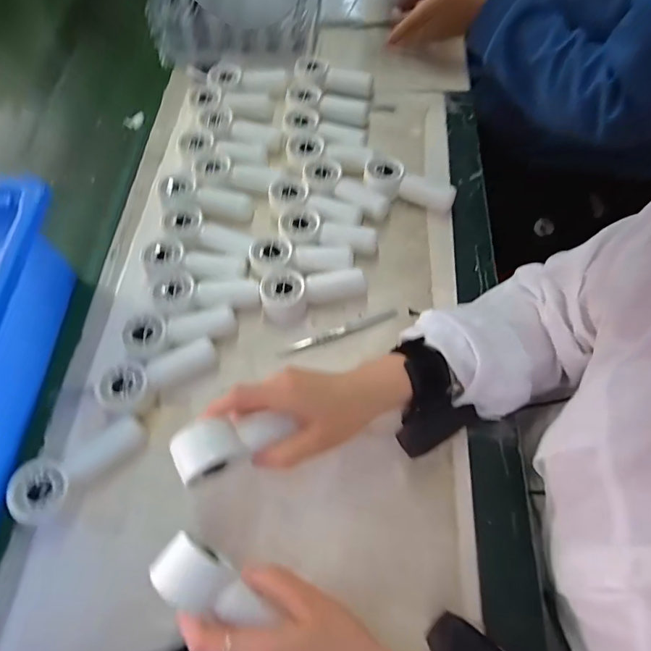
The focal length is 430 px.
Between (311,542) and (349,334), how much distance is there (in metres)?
0.20

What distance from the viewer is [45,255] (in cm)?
45.6

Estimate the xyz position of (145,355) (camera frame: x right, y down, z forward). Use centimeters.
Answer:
(-17.2, 2.9, 41.4)

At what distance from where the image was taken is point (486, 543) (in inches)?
13.89

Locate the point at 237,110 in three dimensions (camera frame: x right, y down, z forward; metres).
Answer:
(-0.116, -0.285, 0.575)

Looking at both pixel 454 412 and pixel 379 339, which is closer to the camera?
pixel 454 412

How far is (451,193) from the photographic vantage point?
49.8 centimetres

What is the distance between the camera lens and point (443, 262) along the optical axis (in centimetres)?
48.6

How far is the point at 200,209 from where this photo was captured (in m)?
0.50

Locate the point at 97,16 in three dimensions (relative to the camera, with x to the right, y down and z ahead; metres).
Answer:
(-0.489, -0.664, 0.944)

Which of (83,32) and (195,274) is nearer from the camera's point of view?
(195,274)

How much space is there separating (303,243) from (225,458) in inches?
9.87

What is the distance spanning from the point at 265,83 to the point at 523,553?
635 millimetres

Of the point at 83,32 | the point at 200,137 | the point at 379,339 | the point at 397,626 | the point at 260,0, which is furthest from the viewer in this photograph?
the point at 83,32

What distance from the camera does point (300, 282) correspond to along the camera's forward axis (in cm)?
44.6

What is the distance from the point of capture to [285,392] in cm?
32.0

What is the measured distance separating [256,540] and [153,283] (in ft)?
0.89

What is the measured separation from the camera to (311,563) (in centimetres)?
35.6

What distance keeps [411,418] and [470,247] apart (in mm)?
234

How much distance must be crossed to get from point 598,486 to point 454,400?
0.421 feet

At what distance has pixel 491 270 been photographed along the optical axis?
469 millimetres

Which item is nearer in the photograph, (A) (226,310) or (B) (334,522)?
(B) (334,522)

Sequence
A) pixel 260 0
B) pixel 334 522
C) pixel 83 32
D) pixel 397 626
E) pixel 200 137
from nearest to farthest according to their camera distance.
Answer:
pixel 397 626
pixel 334 522
pixel 200 137
pixel 260 0
pixel 83 32
